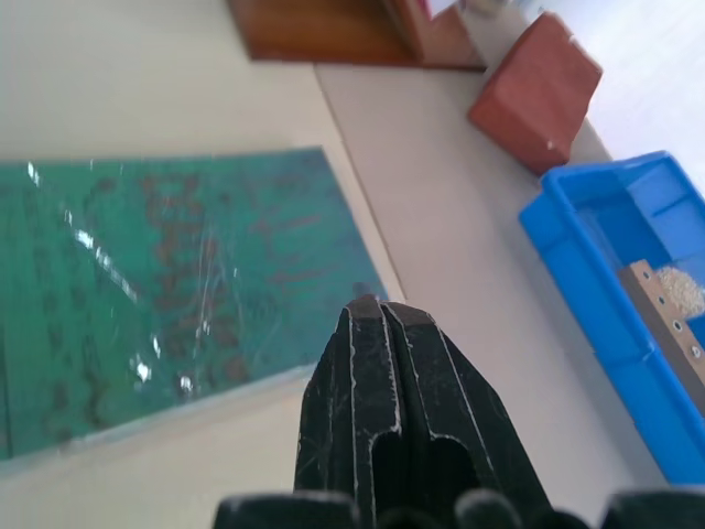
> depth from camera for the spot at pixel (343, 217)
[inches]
Roughly 13.1 inches
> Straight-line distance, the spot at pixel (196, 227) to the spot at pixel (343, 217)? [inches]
Roughly 4.2 inches
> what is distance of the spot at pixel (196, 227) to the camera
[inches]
Roughly 11.3 inches
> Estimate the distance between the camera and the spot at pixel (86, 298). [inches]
Roughly 9.6 inches
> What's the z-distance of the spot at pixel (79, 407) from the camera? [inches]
Roughly 8.7 inches
